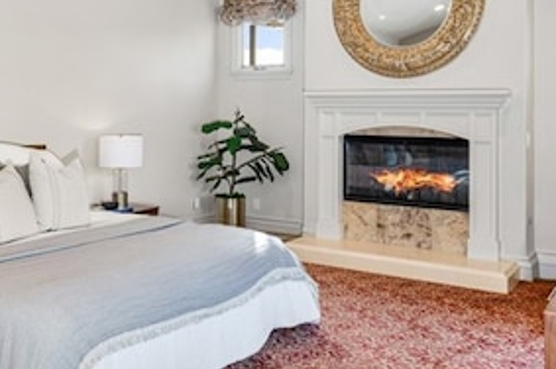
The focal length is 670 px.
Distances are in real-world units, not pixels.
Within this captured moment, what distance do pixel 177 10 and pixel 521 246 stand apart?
3598mm

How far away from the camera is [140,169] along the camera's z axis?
6.04 metres

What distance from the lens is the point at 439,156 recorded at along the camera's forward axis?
5.86 metres

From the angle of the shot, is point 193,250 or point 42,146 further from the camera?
point 42,146

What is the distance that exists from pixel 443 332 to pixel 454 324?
19cm

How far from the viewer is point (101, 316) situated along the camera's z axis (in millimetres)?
2511

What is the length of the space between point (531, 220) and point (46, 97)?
3959mm

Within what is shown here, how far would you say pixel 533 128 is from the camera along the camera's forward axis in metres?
5.63

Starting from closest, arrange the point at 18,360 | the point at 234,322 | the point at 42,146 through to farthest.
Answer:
the point at 18,360, the point at 234,322, the point at 42,146

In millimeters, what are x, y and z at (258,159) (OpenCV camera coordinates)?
(-209, -251, 6636)

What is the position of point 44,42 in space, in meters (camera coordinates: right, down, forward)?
(-1.83, -1.11, 4.95)

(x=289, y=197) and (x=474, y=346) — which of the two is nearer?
(x=474, y=346)

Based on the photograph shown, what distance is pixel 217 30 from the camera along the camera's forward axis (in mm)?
6942

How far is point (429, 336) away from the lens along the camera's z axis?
4.15 metres

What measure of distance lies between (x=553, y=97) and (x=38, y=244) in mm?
4160

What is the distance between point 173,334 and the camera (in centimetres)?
285

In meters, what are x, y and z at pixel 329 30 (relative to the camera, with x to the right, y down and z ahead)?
(0.44, -1.38, 5.95)

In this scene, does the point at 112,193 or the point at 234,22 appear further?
the point at 234,22

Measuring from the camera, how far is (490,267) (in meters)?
5.36

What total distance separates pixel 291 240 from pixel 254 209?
92 cm

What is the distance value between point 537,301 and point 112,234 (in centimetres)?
302

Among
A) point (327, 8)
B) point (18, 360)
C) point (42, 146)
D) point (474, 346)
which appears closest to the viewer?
point (18, 360)

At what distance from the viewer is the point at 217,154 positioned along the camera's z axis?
673 centimetres
